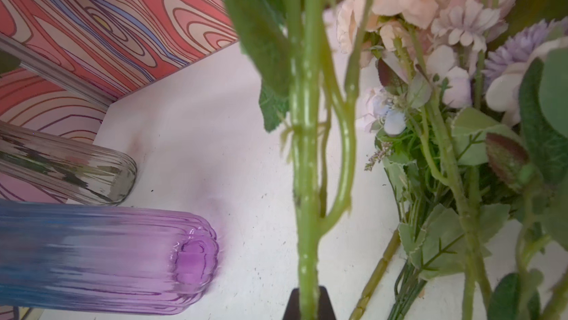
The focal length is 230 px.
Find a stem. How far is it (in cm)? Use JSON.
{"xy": [393, 244], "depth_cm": 18.9}
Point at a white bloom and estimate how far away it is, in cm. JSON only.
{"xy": [466, 21], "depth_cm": 15.2}
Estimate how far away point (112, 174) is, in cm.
41.0
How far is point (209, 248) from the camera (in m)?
0.282
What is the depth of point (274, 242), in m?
0.249
